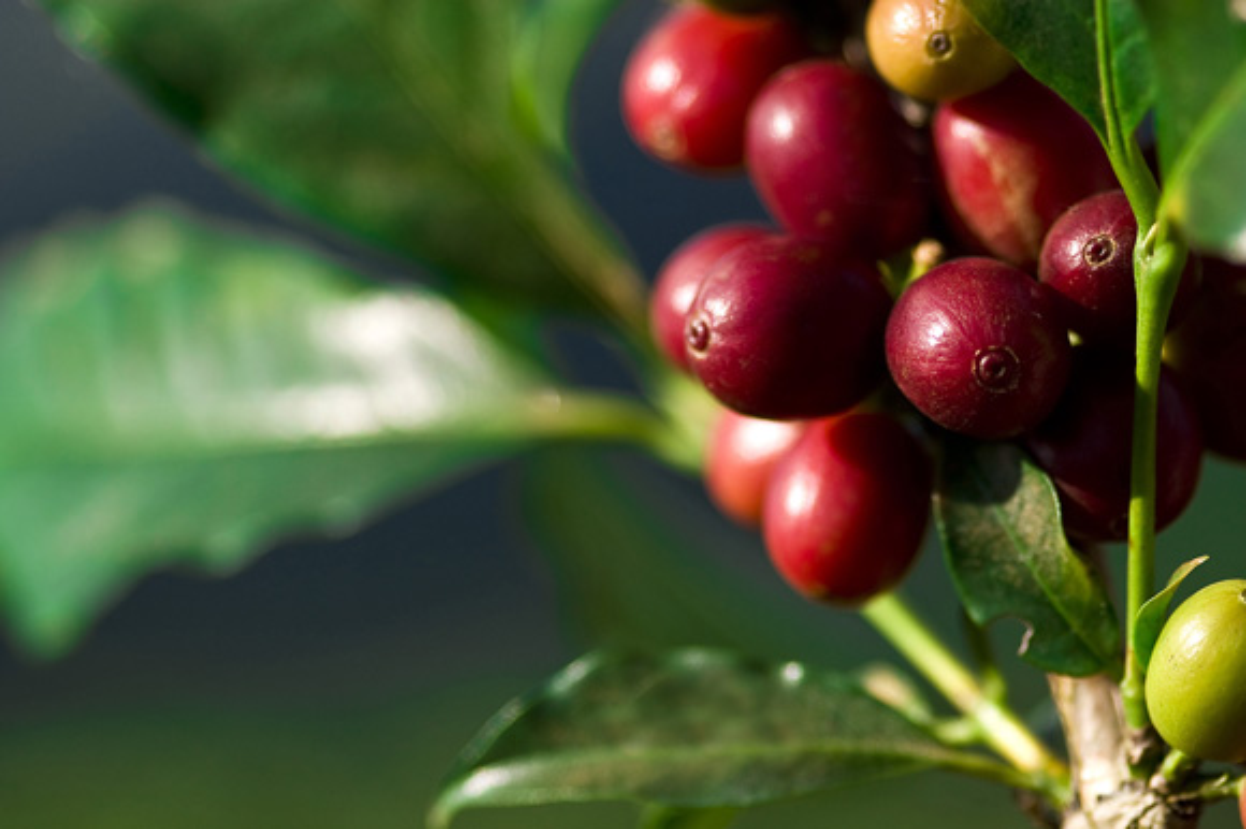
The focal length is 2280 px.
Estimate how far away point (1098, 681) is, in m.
0.18
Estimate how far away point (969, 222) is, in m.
0.18
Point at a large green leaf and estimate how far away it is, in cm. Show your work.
Location: (1021, 559)
Edge pixels: (948, 441), (1092, 673)
Size in the image = √((1092 - 948)² + (673 - 441)²) = 273 px
Actual size ≈ 2.1 cm
Distance from the camera = focal length × actual size / size in the image = 2280 × 2.1 / 273 = 17.5 cm
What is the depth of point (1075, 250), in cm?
16.8
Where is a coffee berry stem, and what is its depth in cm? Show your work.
Location: (1143, 445)
Edge pixels: (1135, 776), (1156, 226)
Size in the image = √((1156 - 1135)² + (776 - 226)²) = 550 px
Actual size ≈ 4.0 cm
Distance from the camera = focal length × actual size / size in the image = 2280 × 4.0 / 550 = 16.6 cm
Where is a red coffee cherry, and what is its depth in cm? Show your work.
Location: (789, 329)
Edge pixels: (686, 340), (886, 321)
Size in the image = √((886 - 686)² + (340 - 321)²) = 201 px
Actual size ≈ 1.5 cm
Distance from the camera = focal length × actual size / size in the image = 2280 × 1.5 / 201 = 17.0 cm
